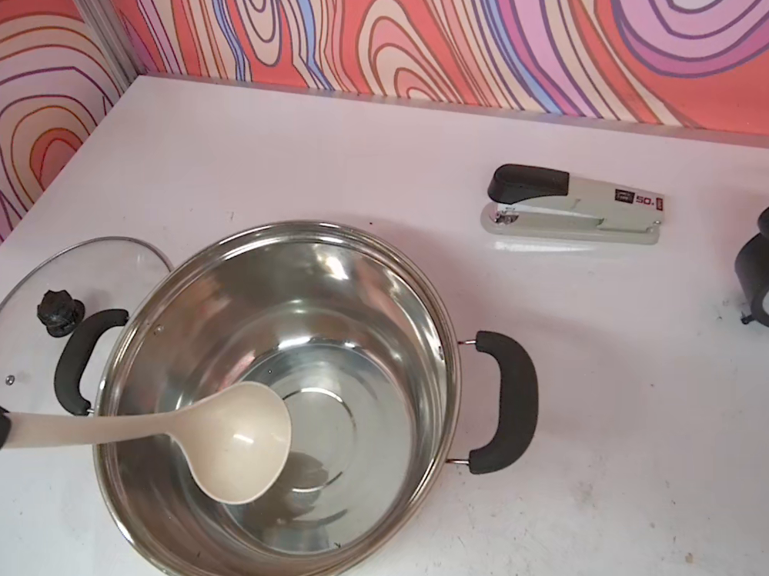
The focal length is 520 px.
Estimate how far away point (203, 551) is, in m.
0.360
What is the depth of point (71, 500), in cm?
48.7
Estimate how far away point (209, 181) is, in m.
0.660
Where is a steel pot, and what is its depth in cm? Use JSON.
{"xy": [298, 307], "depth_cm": 46.7}
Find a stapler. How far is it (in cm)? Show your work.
Position in the image: (544, 204)
Edge pixels: (569, 239), (577, 177)
Size in pixels = sqrt((577 - 569)^2 + (239 - 177)^2) = 63 px
True size ≈ 5.5 cm
Distance from the camera = focal length * true size / size in pixels = 520 * 5.5 / 63 = 45.4 cm
